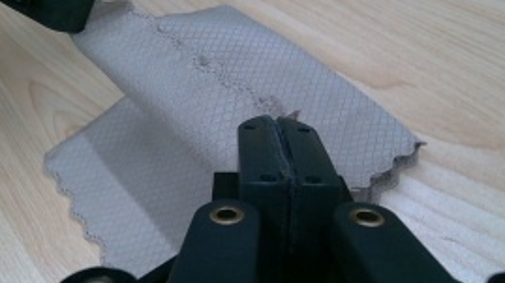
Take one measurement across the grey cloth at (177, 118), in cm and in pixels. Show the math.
Actual size ≈ 13.9 cm
Edges: (47, 161), (329, 70)
Size in the image = √((329 − 47)² + (161 − 70)²) = 296 px
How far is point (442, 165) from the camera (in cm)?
16.8
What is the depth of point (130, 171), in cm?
18.5
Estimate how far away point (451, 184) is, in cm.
16.3
